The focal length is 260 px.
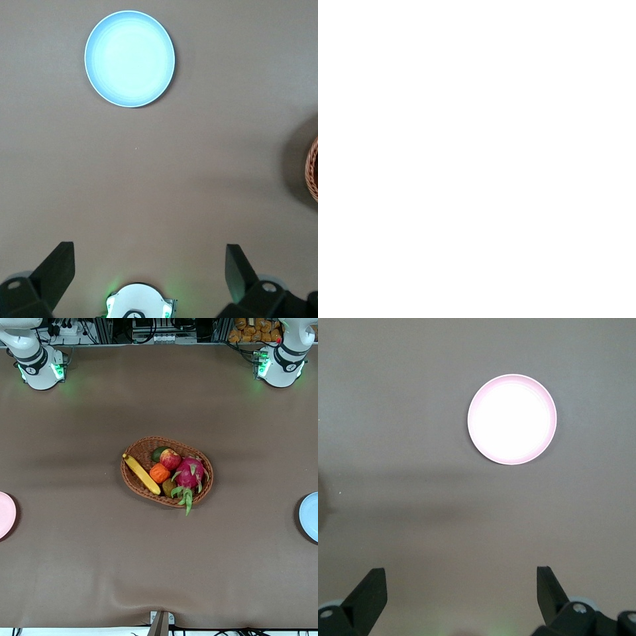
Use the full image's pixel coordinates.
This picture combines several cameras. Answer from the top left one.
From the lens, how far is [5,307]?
0.302ft

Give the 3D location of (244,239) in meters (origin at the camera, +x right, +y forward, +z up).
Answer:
(0.224, 0.666, -0.212)

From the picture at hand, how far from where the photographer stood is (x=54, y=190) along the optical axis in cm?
67.6

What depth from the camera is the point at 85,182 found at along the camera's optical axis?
0.662 metres

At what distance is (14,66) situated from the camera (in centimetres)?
60.7

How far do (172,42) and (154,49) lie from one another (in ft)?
0.140

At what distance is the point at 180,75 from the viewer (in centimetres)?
58.1

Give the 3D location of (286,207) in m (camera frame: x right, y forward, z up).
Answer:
(0.321, 0.636, -0.122)

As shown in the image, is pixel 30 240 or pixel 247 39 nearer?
pixel 247 39

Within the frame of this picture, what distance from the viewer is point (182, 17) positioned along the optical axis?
1.812 feet

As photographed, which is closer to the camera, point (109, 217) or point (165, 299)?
point (109, 217)

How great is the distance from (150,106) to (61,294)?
0.509m

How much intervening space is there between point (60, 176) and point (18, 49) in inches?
12.24

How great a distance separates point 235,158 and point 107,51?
386 mm

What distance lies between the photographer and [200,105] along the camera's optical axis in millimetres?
594

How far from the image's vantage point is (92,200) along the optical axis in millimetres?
674
